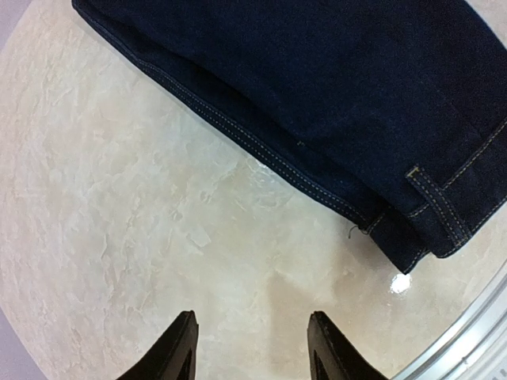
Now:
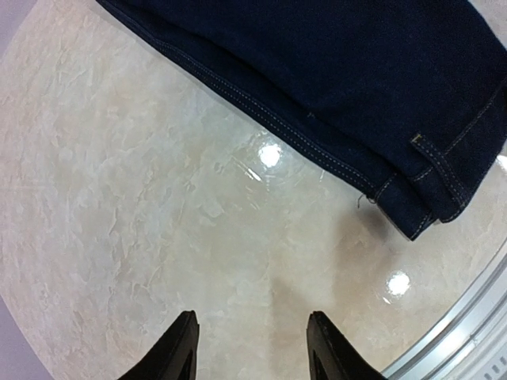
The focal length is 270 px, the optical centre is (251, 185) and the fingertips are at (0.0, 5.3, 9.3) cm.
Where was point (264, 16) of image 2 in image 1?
[250, 32]
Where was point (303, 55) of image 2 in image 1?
[292, 78]
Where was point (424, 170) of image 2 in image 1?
[419, 207]
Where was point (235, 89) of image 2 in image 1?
[221, 115]
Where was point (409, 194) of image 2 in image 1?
[403, 228]
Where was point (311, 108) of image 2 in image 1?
[301, 138]
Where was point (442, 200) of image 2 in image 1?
[437, 238]
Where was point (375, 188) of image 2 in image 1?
[367, 222]
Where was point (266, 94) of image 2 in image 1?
[253, 121]
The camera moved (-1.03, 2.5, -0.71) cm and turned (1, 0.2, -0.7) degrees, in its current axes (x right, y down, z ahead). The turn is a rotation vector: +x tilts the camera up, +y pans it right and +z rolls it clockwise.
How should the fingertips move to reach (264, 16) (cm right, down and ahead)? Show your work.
Same point in image 1: (250, 32)
Lens distortion: too large to triangulate
Estimated depth ≈ 18.3 cm
Right of the camera ≈ 1.0 cm
Down from the camera ≈ -13.3 cm
From the fingertips = (right, down, depth) - fingertips = (1.0, -13.3, 18.3) - (0.0, 5.3, 9.3) = (1.0, -18.6, 9.0) cm
Would the fingertips close on that exact spot? no
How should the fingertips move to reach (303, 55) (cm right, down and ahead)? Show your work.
Same point in image 1: (292, 78)
Lens distortion: too large to triangulate
Estimated depth ≈ 17.2 cm
Right of the camera ≈ 3.7 cm
Down from the camera ≈ -9.1 cm
From the fingertips = (right, down, depth) - fingertips = (3.7, -9.1, 17.2) - (0.0, 5.3, 9.3) = (3.7, -14.4, 7.9) cm
Would the fingertips close on that exact spot? no
